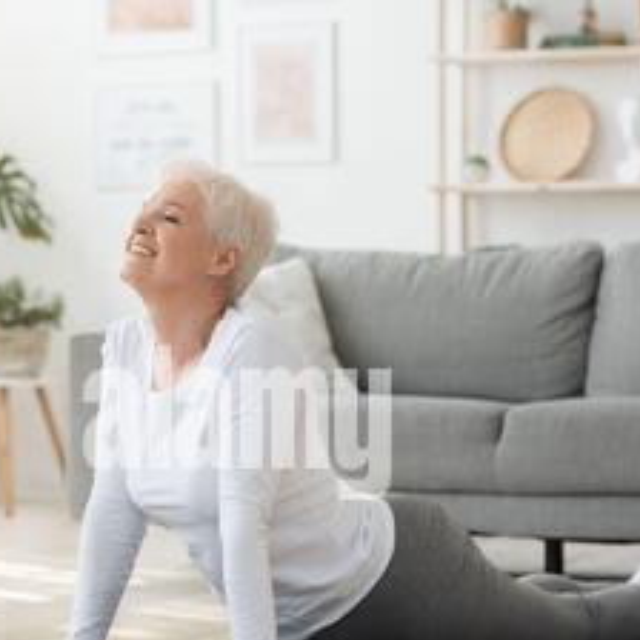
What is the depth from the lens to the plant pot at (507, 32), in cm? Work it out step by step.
Edges: (484, 30), (528, 30)
True size parallel to the image plane ≈ 13.2 cm
Size in the image = 528 - 484 = 44 px
Focal length ≈ 2350 px
Distance = focal length · true size / size in the image = 2350 · 13.2 / 44 = 705.0 cm
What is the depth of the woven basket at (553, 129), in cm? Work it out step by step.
Edges: (498, 135), (596, 135)
True size parallel to the image plane ≈ 30.3 cm
Size in the image = 596 - 498 = 98 px
Distance = focal length · true size / size in the image = 2350 · 30.3 / 98 = 726.6 cm
